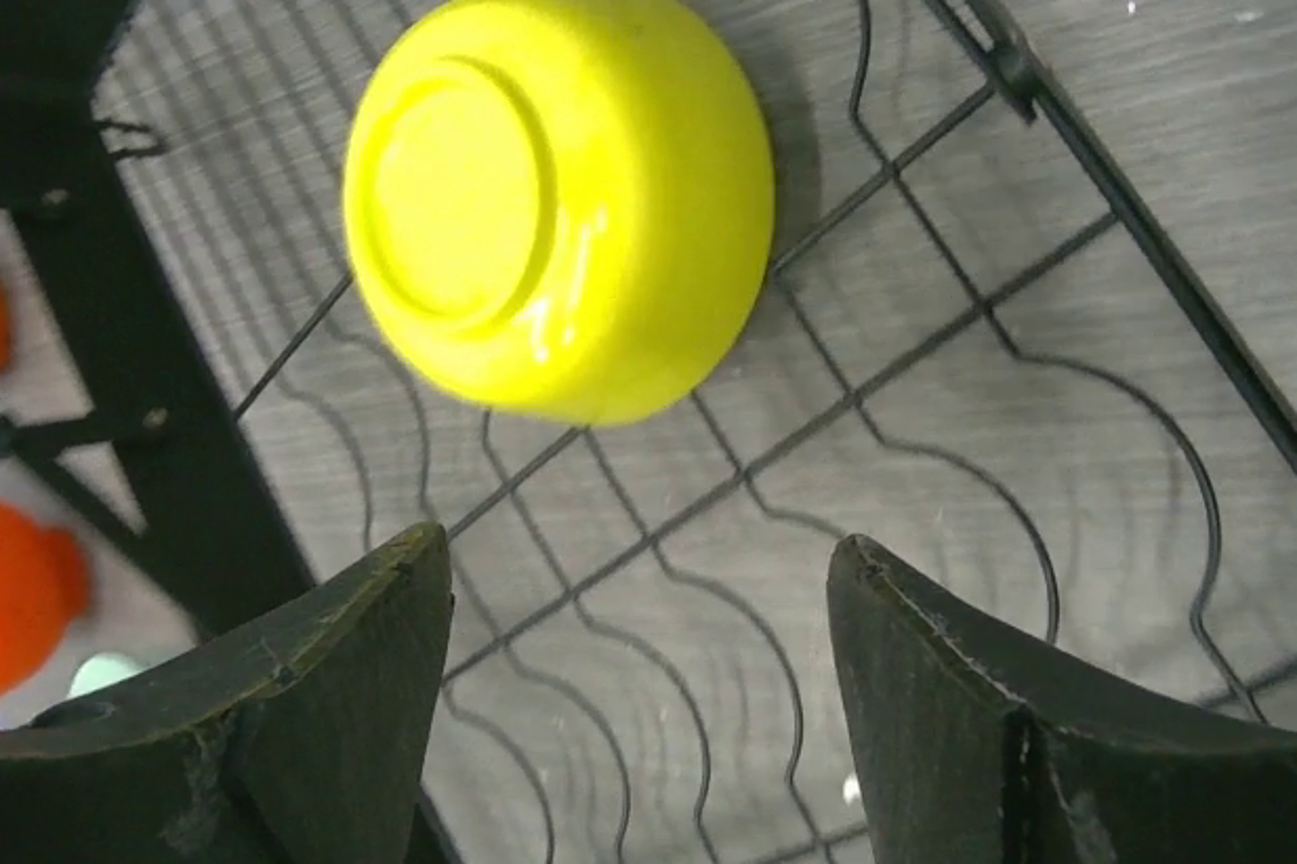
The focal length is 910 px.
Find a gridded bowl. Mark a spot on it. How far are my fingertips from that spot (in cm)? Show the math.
Where the fingertips would meet: pixel (636, 555), depth ≈ 14.9 cm
Gridded bowl: pixel (558, 160), depth ≈ 18.4 cm
Ahead = object depth - fingertip depth = 18.4 - 14.9 = 3.5 cm
Right of the fingertips ≈ -1.7 cm
Down from the fingertips ≈ -7.5 cm
Total distance = sqrt(ahead^2 + right^2 + down^2) = sqrt(3.5^2 + (-1.7)^2 + (-7.5)^2) = 8.4 cm
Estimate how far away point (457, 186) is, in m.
0.197
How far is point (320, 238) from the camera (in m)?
0.305
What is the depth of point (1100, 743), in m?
0.064
